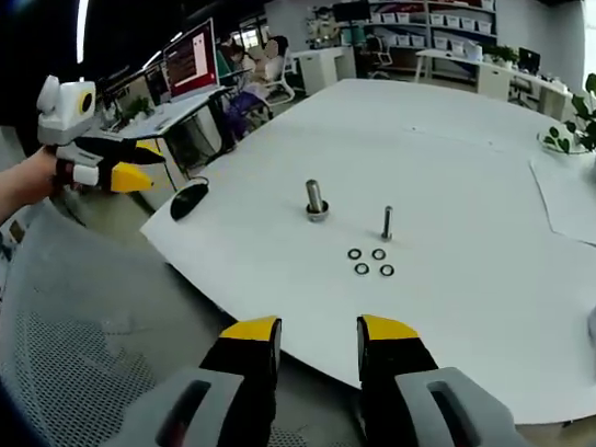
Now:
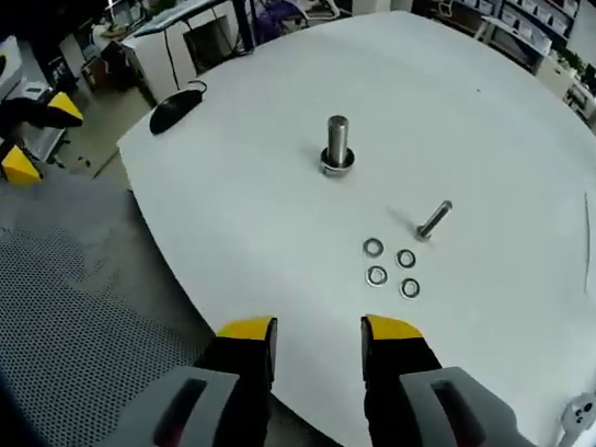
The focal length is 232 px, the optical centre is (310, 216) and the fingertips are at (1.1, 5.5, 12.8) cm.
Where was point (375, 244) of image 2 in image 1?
[355, 251]
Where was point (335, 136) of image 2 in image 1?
[312, 194]
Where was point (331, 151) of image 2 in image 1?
[312, 205]
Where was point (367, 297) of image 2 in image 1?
[357, 284]
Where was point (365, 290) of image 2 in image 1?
[355, 280]
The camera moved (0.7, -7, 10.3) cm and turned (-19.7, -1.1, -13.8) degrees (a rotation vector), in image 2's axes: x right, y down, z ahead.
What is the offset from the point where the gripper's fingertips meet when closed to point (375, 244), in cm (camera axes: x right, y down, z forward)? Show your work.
Same point in image 1: (355, 251)
Lens distortion: small
Corrected for the turn = (355, 251) rotated by (19.7, 1.1, 13.8) degrees = (360, 182)
Disparity in y = 182 - 244 = -62 px
Pixels from centre = 182 - 216 = -34 px
Depth = (focal length * move down - pixels from centre * move ahead) / disparity = (232 * (-7) - (-34) * 10.3) / (-62) = (-1624 - (-350.2)) / (-62) = -1273.8 / (-62) = 20.5 cm
Right of the camera ~ 5.9 cm
Down from the camera ~ 2.5 cm
Offset = (right, down, depth) - fingertips = (5.9, 2.5, 20.5) - (1.1, 5.5, 12.8) = (4.8, -3.0, 7.7) cm
Between the fingers? no
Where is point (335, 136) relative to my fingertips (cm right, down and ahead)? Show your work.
Same point in image 1: (312, 194)
Lens distortion: too large to triangulate
Depth by eye ~ 20.2 cm
Right of the camera ~ 2.3 cm
Down from the camera ~ -7.3 cm
Offset = (right, down, depth) - fingertips = (2.3, -7.3, 20.2) - (1.1, 5.5, 12.8) = (1.2, -12.8, 7.4) cm
Between the fingers? no
